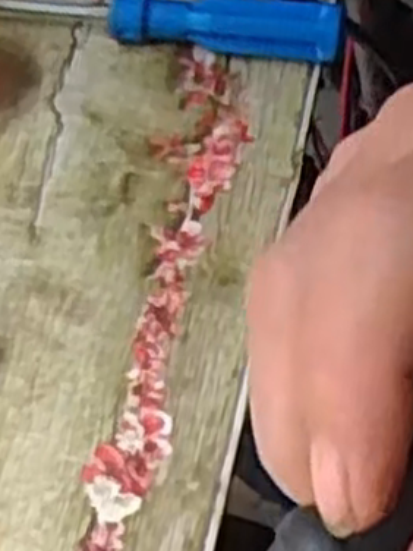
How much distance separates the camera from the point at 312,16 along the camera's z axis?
0.399m

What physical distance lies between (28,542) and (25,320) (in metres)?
0.071

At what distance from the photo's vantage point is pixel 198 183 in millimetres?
380

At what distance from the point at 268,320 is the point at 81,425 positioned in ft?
0.466

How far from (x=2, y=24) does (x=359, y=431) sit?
298 millimetres

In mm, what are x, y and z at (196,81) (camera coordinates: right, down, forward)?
(-4, -75, 407)

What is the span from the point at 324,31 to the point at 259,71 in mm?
30

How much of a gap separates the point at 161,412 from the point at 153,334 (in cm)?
2.7

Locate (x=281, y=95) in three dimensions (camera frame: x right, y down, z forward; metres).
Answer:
(0.029, -0.068, 0.402)

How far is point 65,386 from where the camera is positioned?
0.333m

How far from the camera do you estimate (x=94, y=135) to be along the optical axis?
0.391 m

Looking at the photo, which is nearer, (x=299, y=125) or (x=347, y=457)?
(x=347, y=457)

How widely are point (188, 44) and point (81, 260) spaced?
4.20 inches

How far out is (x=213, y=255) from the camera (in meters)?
0.361

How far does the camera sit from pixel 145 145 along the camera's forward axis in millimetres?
389

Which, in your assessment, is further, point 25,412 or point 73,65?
point 73,65

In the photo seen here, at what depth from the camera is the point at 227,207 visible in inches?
14.71

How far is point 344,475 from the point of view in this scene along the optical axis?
176 millimetres

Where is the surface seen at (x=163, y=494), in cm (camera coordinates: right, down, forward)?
(-1.2, 6.2, 31.5)

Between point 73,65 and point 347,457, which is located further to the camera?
point 73,65

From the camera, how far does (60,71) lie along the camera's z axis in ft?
1.334

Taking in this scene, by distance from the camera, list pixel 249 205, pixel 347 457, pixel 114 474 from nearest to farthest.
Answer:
1. pixel 347 457
2. pixel 114 474
3. pixel 249 205

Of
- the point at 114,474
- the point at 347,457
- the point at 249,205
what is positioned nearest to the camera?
the point at 347,457
